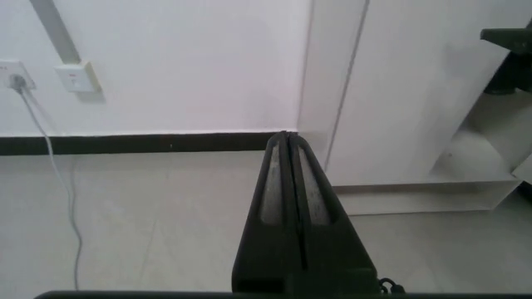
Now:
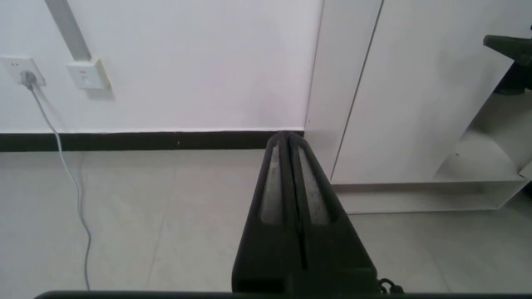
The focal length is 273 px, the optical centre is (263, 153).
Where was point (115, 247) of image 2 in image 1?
[106, 252]
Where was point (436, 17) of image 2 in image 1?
[424, 16]
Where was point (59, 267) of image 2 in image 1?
[48, 273]
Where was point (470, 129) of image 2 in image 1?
[462, 128]
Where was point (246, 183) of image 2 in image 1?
[239, 186]
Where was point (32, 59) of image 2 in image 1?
[20, 62]
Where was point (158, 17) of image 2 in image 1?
[147, 19]
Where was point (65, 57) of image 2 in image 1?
[53, 60]
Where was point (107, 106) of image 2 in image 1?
[98, 109]
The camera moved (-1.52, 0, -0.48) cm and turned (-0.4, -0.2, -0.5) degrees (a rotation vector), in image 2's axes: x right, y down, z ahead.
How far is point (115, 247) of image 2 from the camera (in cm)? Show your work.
In image 1: (106, 252)
Lens distortion: small
Corrected for the turn = (106, 252) rotated by (0.4, 0.2, 0.5) degrees = (107, 248)
Shift in x = 107 - 115 = -8 px, too small to triangulate
Depth ≈ 58.5 cm
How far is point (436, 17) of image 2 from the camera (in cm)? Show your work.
In image 1: (424, 16)
Lens distortion: small
Corrected for the turn = (424, 16) rotated by (0.4, 0.2, 0.5) degrees = (427, 15)
Shift in x = 427 - 436 = -9 px, too small to triangulate
Depth ≈ 34.4 cm
